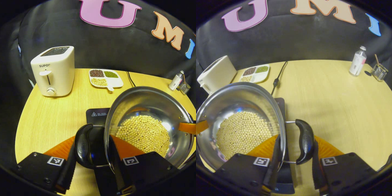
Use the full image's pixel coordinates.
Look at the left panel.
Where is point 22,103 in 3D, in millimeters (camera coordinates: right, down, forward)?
(-492, 39, 403)

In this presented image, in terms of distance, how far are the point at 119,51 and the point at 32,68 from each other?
425mm

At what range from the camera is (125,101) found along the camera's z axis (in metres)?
0.18

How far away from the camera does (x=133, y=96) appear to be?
192 millimetres

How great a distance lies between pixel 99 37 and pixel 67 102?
37.9 centimetres

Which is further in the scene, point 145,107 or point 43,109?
point 43,109

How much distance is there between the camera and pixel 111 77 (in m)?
0.42

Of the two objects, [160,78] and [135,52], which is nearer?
[135,52]

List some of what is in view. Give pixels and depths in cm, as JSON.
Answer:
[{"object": "bean tray", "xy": [106, 77], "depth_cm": 40.9}, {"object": "toaster", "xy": [54, 71], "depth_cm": 21.5}, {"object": "pot", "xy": [150, 120], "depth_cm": 21.3}, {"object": "induction cooktop", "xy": [97, 113], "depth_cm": 25.9}]

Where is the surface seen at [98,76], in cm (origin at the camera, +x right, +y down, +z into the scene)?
(0.3, -11.9, 40.8)

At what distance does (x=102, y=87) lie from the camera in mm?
360

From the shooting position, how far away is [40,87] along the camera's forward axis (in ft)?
0.85

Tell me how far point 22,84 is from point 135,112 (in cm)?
61.8

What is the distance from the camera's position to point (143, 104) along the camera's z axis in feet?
0.70

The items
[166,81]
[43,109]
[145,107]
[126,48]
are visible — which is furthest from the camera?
[166,81]

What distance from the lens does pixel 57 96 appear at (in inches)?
11.57

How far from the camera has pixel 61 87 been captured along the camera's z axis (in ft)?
0.89

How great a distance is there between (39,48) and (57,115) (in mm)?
426
